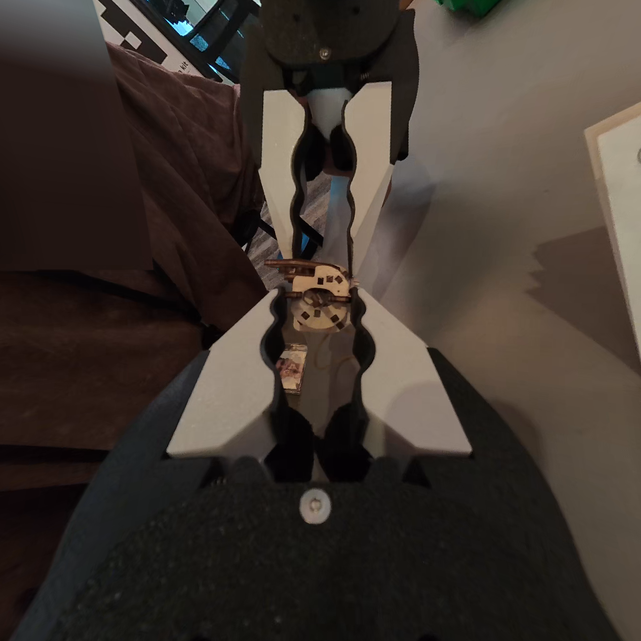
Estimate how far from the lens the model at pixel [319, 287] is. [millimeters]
The model at pixel [319, 287] has a depth from the camera of 139 mm.
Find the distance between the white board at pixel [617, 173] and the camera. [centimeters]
The white board at pixel [617, 173] is at a depth of 6.7 cm.
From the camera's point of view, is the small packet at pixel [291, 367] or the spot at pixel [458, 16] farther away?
In terms of distance to the camera, between the spot at pixel [458, 16] and the small packet at pixel [291, 367] the larger belongs to the spot at pixel [458, 16].
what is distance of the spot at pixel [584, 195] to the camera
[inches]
The distance from the camera to the spot at pixel [584, 195] is 5.5 in.
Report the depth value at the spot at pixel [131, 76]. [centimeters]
The spot at pixel [131, 76] lies at roughly 28.9 cm from the camera.
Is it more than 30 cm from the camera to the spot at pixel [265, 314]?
no
